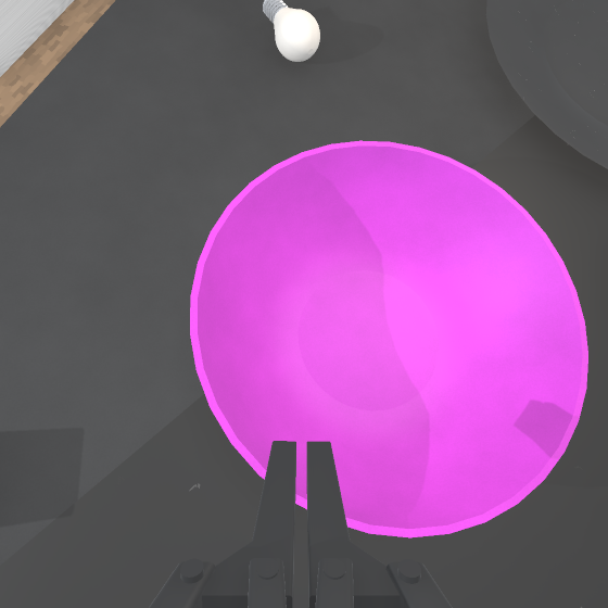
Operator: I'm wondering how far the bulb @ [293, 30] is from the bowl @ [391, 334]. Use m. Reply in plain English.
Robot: The distance is about 0.196 m.
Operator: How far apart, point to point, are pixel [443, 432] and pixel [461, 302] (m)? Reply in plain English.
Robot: Close to 0.073 m.
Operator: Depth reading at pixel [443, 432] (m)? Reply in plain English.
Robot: It's 0.220 m away.
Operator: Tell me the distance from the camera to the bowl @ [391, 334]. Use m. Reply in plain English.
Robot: I'd estimate 0.243 m.
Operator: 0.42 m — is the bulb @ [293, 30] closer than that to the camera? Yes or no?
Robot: Yes
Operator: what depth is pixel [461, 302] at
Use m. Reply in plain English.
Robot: It's 0.248 m away.
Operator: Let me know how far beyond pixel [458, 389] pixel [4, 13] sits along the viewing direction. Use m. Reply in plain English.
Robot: The gap is 1.011 m.
